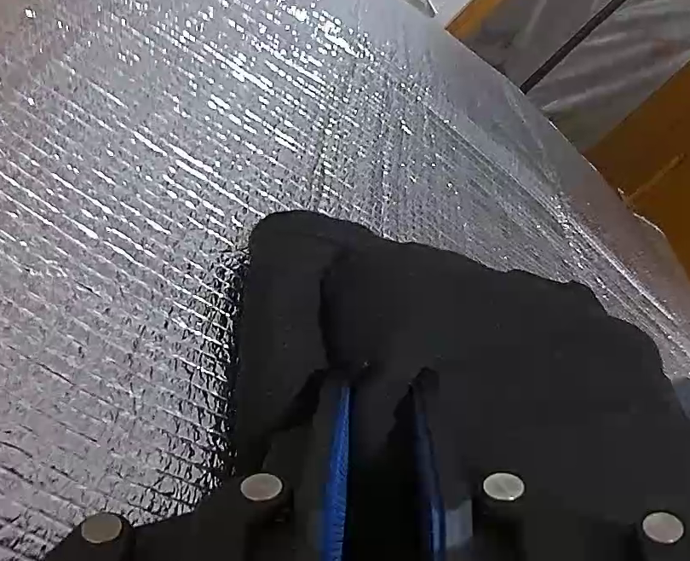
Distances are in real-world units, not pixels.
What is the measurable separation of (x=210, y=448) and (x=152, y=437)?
0.014 m

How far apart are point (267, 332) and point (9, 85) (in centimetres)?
10.8

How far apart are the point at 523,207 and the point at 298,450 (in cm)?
28.8

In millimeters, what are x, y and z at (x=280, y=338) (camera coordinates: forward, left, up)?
(134, 17, -15)

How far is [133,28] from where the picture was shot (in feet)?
0.595

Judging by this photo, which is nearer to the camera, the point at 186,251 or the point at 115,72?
the point at 186,251

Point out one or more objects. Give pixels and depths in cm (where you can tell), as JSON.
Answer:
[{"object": "black garment", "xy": [472, 332]}, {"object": "silver quilted sheet", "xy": [3, 179], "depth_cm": 11.1}]

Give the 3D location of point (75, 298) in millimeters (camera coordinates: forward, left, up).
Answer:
(109, 62, -5)

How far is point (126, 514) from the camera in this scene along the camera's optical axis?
90mm

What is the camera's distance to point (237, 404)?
12.1cm

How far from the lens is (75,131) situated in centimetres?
13.5

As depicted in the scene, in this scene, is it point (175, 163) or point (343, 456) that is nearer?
point (343, 456)

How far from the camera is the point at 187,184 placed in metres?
0.154

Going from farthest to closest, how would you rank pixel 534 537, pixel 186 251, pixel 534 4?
pixel 534 4, pixel 186 251, pixel 534 537

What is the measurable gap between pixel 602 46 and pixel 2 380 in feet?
6.441

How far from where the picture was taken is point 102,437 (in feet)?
0.314

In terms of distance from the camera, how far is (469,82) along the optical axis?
464 millimetres

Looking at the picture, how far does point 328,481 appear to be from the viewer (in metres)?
0.085
